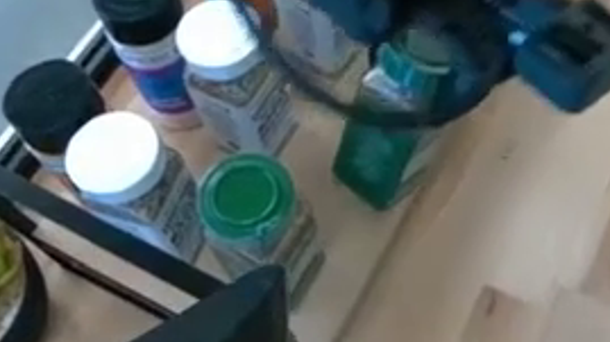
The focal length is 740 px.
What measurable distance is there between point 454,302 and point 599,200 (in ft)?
0.404

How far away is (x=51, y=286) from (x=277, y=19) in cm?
22.8

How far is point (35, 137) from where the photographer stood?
37.1cm

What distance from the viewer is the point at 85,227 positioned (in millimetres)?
310

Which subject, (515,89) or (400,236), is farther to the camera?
(515,89)

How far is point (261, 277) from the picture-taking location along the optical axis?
3.99 inches

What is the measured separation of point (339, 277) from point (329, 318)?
0.025 meters

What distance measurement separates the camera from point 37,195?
12.68 inches

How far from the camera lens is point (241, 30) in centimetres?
38.5

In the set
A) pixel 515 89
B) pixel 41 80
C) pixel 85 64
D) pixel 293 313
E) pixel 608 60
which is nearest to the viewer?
pixel 608 60

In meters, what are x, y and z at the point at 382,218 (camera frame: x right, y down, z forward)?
(0.048, 0.029, 0.445)

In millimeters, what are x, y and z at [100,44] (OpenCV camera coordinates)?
(-150, -95, 570)

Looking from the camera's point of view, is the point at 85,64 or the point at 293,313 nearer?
the point at 293,313

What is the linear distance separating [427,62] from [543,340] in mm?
207

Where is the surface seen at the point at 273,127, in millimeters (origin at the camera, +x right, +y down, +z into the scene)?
(-17, -26, 444)

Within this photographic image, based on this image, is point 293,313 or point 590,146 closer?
point 293,313

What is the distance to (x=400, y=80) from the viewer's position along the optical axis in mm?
352

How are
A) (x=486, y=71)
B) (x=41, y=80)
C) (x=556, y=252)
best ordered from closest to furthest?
(x=486, y=71) → (x=41, y=80) → (x=556, y=252)

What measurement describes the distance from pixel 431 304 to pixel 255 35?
20.2 centimetres

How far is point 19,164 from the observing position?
53.0 cm

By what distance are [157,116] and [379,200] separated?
15.4 cm

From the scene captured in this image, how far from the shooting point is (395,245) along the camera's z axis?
48.0cm

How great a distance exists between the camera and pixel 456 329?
0.450m
